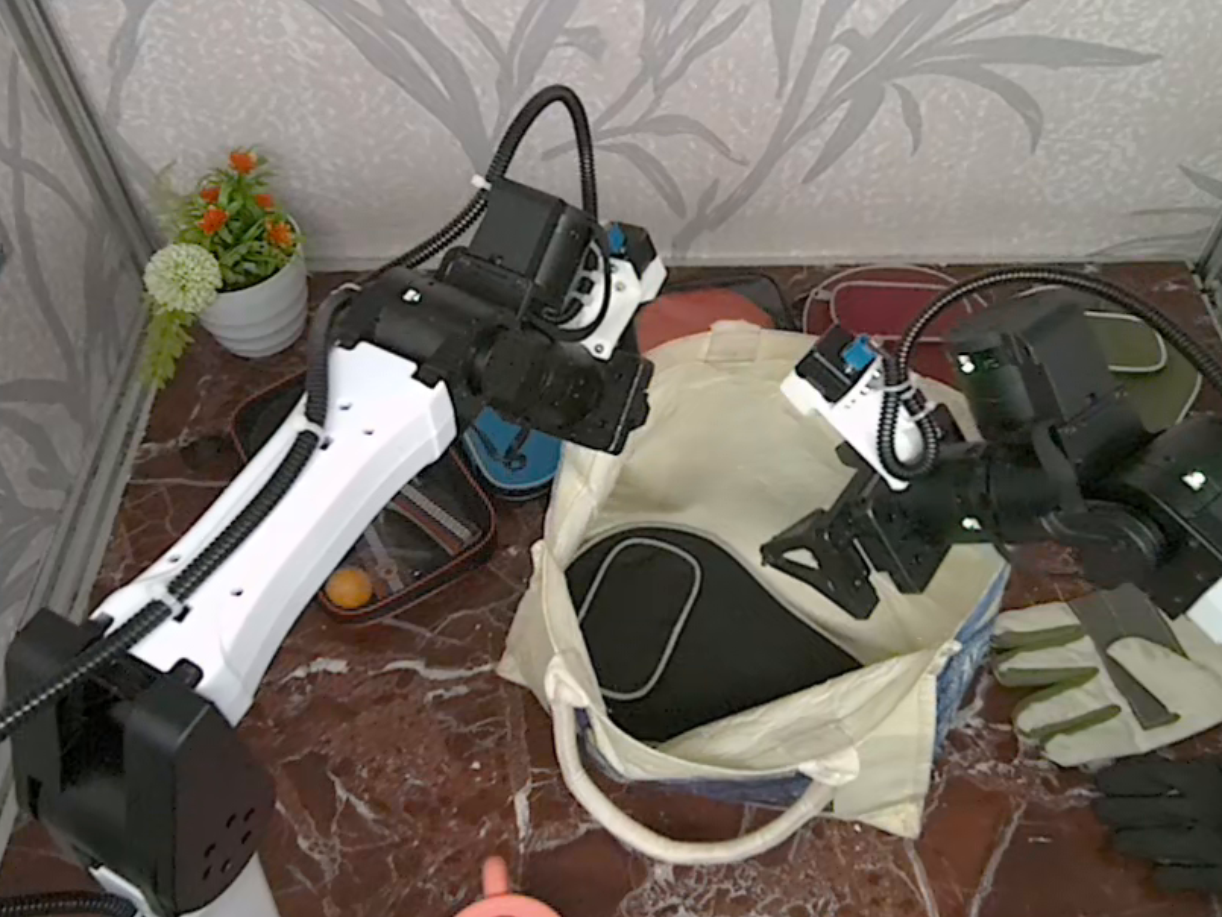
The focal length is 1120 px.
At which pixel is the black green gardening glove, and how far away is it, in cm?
(1210, 825), 83.9 cm
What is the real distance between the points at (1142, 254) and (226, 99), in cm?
99.4
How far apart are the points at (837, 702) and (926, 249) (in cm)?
68.2
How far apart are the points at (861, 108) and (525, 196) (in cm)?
59.9
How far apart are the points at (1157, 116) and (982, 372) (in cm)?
73.2
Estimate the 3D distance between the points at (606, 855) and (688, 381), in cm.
36.4
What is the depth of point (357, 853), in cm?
84.5
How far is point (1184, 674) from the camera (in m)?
0.929
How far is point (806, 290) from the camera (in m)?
1.187
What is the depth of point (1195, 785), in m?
0.862
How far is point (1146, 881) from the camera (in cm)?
82.4
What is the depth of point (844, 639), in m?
0.934
